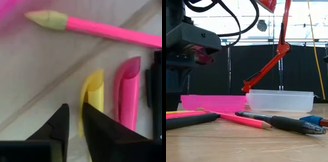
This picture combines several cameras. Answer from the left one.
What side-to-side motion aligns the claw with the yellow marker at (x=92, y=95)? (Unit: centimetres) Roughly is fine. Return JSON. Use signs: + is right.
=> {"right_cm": 1}
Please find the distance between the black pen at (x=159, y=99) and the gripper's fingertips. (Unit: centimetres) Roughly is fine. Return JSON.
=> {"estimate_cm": 6}
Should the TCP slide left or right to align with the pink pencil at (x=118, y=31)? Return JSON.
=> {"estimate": "right"}
